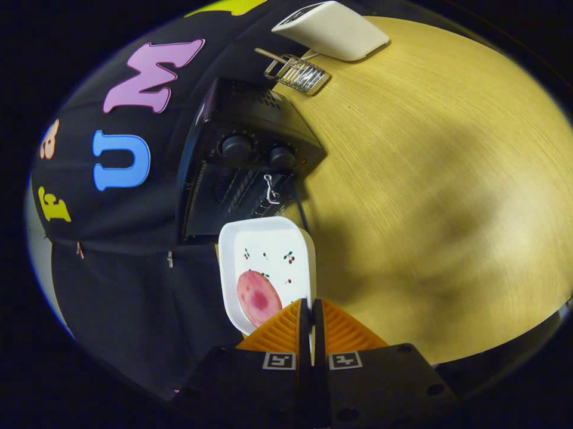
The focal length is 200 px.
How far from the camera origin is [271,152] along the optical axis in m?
0.245

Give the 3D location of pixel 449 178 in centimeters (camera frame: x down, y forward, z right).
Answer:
(-4.7, 15.1, 16.9)

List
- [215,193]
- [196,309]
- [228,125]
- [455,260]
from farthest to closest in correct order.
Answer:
[196,309]
[215,193]
[228,125]
[455,260]

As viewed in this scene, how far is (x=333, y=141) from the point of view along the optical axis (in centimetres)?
28.7

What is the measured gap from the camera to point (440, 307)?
15.0cm

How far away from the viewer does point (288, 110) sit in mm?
319

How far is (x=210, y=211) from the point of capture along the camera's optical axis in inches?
13.65

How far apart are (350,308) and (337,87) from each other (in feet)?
1.438

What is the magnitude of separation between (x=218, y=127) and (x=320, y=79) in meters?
0.249

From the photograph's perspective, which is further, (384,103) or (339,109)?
(339,109)

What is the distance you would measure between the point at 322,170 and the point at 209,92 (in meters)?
0.257

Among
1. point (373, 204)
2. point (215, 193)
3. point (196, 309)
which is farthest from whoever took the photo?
point (196, 309)

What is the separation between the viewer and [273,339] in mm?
87

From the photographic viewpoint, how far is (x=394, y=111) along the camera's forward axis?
0.196 m

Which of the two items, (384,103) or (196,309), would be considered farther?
(196,309)

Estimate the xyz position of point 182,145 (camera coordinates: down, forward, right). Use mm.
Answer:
(-328, 679, -440)

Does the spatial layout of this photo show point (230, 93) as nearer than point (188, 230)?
Yes

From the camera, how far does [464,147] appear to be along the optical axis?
13.0 centimetres

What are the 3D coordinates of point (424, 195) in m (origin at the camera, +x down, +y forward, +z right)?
(-0.026, 0.178, 0.152)

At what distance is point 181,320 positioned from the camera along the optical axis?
0.745 m

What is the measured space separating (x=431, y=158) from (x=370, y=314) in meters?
0.257

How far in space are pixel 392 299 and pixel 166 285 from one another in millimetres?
1024

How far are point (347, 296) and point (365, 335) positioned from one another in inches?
8.33
